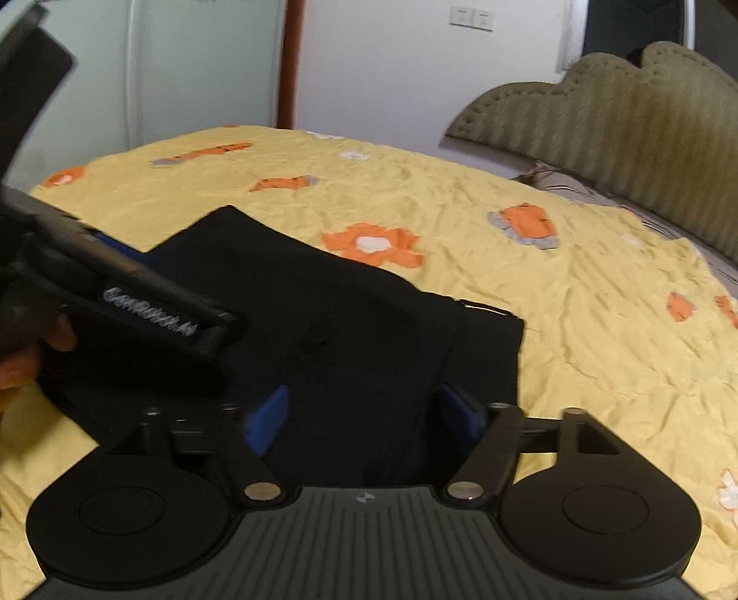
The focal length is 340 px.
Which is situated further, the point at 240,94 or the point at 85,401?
the point at 240,94

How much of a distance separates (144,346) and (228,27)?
1281 mm

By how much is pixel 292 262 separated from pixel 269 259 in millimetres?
19

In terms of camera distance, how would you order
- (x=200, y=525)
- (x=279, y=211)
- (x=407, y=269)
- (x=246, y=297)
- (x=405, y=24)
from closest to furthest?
1. (x=200, y=525)
2. (x=246, y=297)
3. (x=407, y=269)
4. (x=279, y=211)
5. (x=405, y=24)

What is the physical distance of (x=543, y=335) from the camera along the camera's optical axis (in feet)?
0.819

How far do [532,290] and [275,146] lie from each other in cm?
55.4

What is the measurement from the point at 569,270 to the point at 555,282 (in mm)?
51

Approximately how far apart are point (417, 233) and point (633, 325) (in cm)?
25.1

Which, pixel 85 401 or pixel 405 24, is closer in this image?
pixel 85 401

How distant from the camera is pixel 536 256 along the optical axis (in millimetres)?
359

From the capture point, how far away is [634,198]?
99.8cm

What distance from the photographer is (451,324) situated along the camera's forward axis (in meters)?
0.200

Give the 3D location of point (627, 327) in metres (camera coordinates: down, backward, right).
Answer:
(0.015, -0.273, 0.258)

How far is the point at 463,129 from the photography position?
3.762ft

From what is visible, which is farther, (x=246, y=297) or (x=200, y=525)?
(x=246, y=297)

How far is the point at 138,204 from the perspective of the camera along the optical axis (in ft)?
1.171

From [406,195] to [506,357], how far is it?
322 mm

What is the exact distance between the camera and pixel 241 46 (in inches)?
37.40

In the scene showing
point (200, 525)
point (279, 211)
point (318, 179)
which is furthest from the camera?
point (318, 179)

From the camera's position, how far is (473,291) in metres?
0.283

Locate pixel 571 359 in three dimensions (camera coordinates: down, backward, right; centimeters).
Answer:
(3.6, -23.1, 15.6)

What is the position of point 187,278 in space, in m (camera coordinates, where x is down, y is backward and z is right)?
(-0.024, -0.221, -0.126)

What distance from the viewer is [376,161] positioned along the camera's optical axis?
0.591 meters
